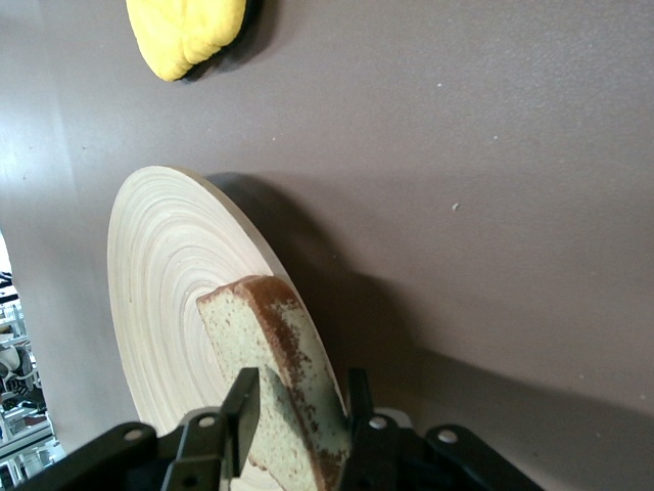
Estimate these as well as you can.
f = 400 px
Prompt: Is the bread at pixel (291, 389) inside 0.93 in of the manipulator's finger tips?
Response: yes

